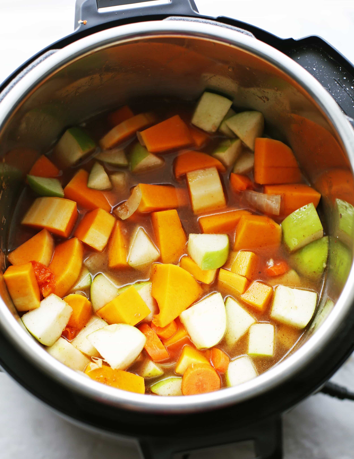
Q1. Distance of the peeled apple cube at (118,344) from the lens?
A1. about 362 mm

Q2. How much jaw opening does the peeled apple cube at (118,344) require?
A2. about 29 mm

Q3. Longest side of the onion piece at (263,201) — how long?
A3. about 27 mm

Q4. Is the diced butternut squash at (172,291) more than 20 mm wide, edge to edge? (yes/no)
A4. yes

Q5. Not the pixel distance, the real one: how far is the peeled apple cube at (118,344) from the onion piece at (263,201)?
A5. about 140 mm

